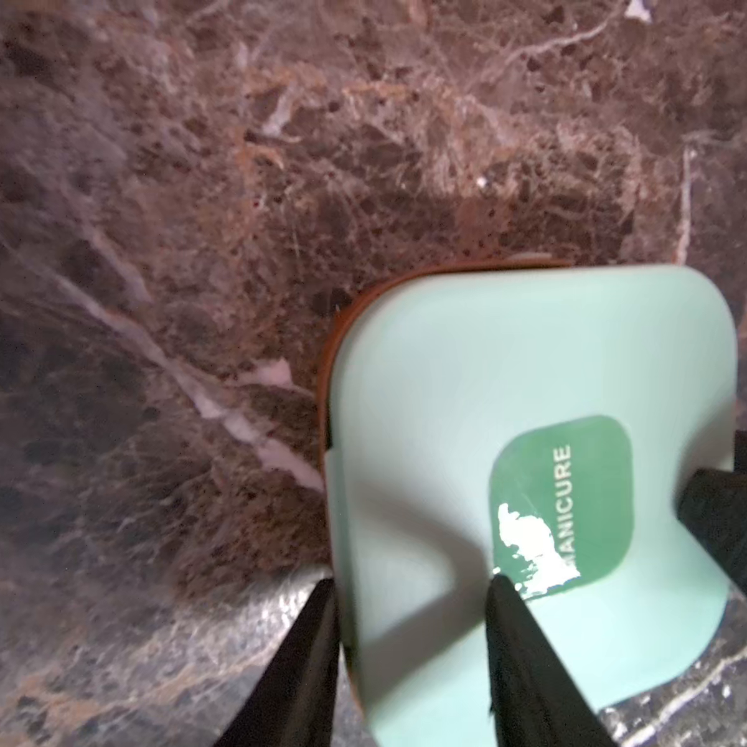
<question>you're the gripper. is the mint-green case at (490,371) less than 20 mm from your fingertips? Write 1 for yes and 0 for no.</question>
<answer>0</answer>
